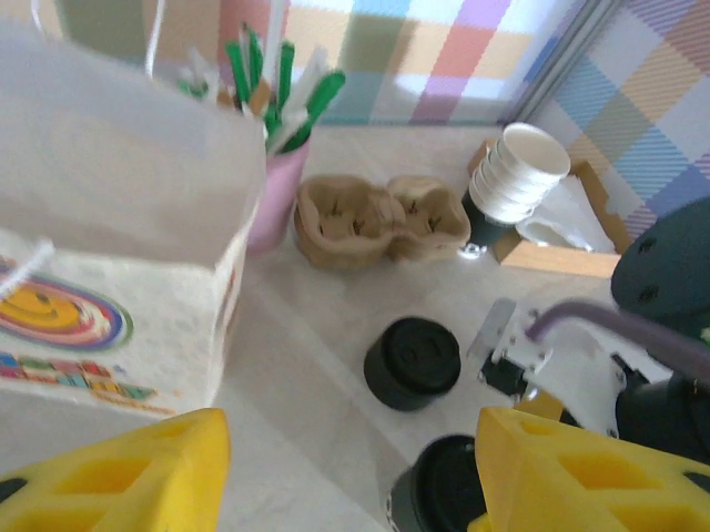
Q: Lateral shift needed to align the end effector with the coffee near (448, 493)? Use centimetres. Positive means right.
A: 7
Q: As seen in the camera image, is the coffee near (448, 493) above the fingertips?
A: no
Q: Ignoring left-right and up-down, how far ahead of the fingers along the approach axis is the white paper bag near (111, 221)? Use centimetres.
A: 27
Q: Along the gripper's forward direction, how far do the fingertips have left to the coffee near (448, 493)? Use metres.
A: 0.14
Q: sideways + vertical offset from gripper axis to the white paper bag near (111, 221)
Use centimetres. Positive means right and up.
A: -20, -5
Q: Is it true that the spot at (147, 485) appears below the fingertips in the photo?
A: yes
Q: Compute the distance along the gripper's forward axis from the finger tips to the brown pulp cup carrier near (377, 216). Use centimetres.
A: 42
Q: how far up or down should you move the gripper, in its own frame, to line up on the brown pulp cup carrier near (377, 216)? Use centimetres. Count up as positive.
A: -10
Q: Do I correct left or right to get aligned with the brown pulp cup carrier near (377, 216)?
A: right
